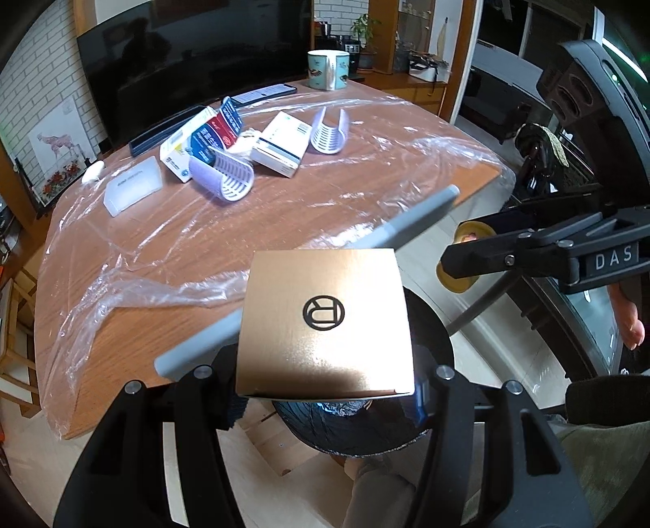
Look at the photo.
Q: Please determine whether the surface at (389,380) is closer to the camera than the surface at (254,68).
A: yep
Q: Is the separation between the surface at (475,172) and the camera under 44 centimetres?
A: yep
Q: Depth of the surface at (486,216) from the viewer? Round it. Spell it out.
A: fourteen centimetres
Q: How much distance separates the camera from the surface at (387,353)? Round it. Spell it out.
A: seven centimetres
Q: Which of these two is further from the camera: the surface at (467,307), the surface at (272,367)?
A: the surface at (467,307)
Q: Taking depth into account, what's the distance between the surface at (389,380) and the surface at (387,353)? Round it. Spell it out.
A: one centimetre
